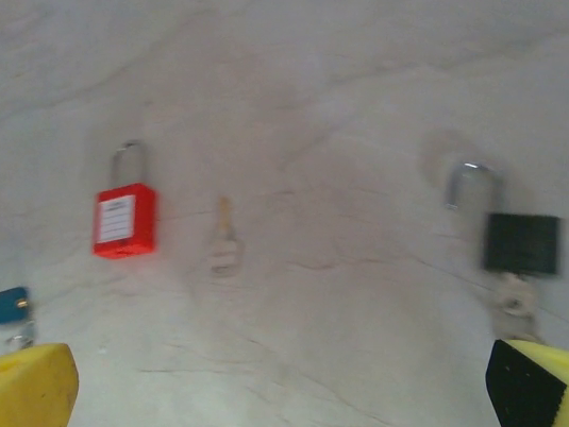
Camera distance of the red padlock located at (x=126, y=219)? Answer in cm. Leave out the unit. 27.5
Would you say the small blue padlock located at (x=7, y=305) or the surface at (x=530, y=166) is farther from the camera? small blue padlock located at (x=7, y=305)
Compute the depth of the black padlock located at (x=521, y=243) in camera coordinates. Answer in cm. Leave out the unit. 19.9
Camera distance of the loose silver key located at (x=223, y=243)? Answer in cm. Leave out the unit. 26.7
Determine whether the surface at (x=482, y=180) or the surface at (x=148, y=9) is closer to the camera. surface at (x=482, y=180)
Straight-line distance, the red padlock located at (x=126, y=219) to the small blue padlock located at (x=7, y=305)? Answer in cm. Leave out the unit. 12.0
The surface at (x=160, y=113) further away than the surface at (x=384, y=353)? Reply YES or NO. YES
